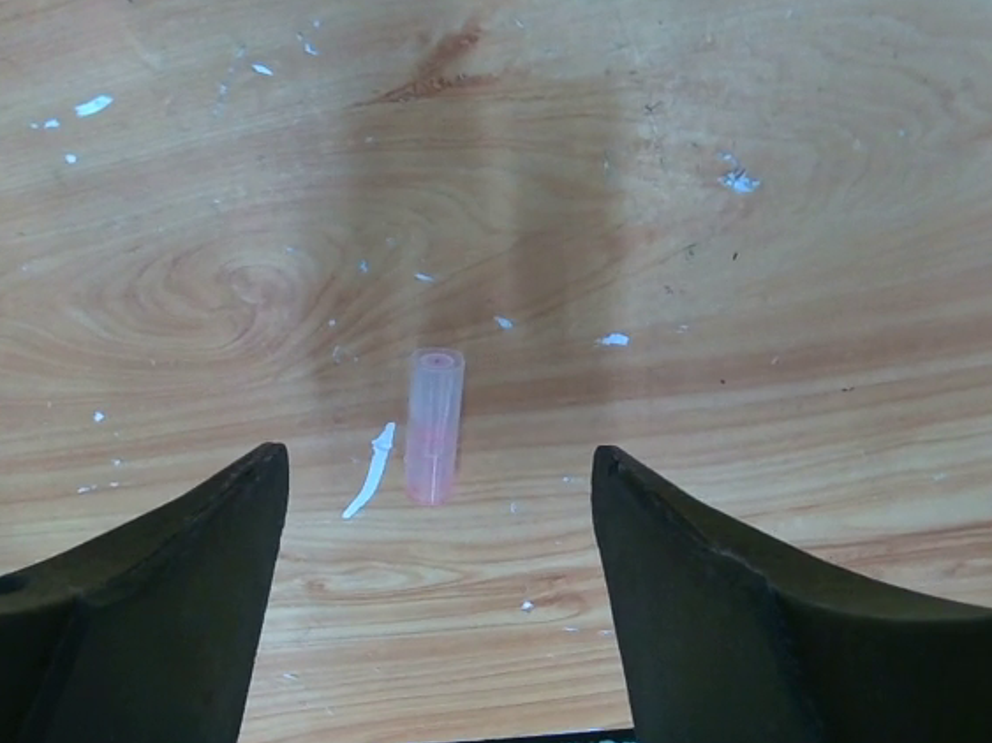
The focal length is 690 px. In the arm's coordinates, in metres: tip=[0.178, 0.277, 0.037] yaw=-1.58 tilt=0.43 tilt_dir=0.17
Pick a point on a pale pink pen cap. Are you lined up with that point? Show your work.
Pale pink pen cap: pixel (436, 367)
Going straight down, the gripper lands at: (426, 407)
Offset right in the image ≈ 0.003 m
Offset up in the image ≈ 0.011 m
Image right, in the arm's axes = (cos(yaw), sin(yaw)) = (cos(-1.58), sin(-1.58)) = (-0.009, -1.000)
Image up, in the arm's axes = (-sin(yaw), cos(yaw)) = (1.000, -0.009)
Move = offset right × image right + offset up × image up = 0.003 × (-0.009, -1.000) + 0.011 × (1.000, -0.009) = (0.011, -0.003) m
Target = tip + move = (0.178, 0.277) + (0.011, -0.003) = (0.189, 0.274) m
Distance to move = √(0.011² + (-0.003)²) = 0.011 m
Lined up (within 0.02 m)? 0.011 < 0.02, so yes
